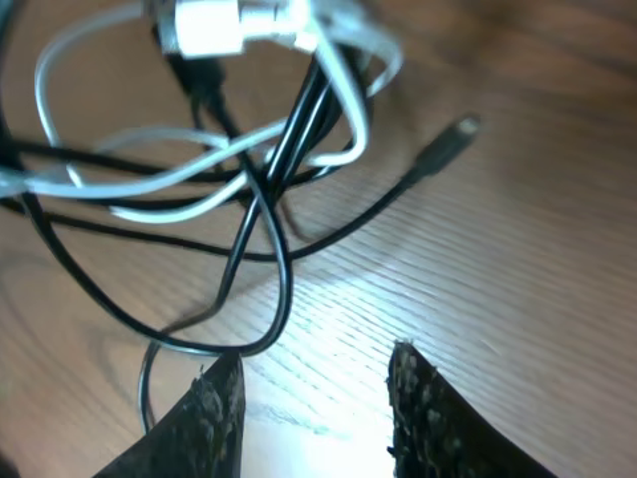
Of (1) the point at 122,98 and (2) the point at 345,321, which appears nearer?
(2) the point at 345,321

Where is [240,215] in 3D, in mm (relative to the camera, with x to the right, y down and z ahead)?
(-41, -12, 227)

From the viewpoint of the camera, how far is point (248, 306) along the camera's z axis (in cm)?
23.2

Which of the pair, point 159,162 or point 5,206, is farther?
point 5,206

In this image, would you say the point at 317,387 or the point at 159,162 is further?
the point at 159,162

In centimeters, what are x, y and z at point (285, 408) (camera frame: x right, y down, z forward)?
(-1.8, 9.1, 23.1)

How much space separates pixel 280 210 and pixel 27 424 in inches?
11.13

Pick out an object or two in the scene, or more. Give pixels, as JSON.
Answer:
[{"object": "white cable", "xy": [43, 84]}]

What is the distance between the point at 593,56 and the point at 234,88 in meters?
0.156

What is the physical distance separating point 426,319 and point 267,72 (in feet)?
0.460

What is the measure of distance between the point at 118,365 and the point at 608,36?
308mm

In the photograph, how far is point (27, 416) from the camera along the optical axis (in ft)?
1.065

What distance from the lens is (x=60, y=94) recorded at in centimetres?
26.7

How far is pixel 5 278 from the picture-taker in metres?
0.312

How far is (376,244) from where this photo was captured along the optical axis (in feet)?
0.658

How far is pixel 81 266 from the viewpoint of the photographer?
27.9cm

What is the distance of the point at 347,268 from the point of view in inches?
8.18

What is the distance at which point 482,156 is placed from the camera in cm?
17.9
